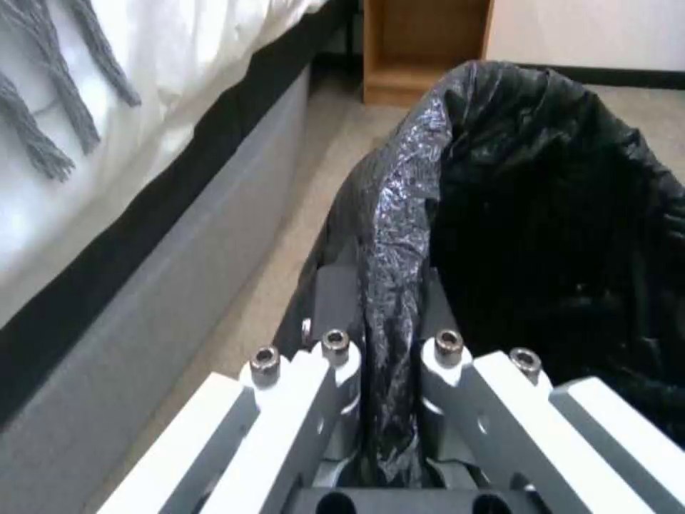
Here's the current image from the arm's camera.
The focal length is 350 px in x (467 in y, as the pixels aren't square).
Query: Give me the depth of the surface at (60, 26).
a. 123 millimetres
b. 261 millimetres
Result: b
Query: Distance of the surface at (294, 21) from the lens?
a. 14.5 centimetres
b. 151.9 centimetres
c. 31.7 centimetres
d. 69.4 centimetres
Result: d
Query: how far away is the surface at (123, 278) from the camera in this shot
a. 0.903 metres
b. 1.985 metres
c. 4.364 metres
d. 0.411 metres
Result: d
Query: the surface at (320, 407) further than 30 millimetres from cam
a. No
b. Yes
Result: b
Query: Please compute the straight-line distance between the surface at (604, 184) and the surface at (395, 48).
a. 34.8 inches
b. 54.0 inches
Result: b
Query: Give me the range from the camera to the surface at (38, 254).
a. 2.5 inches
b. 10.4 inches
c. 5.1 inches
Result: b
